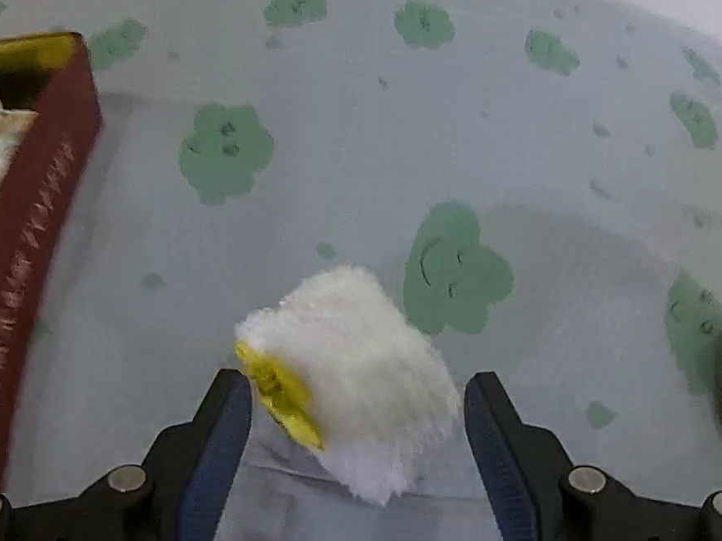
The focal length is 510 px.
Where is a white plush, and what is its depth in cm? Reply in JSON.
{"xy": [385, 403], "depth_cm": 13.3}
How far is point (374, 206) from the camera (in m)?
0.223
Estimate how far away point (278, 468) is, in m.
0.147
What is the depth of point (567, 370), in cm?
18.0
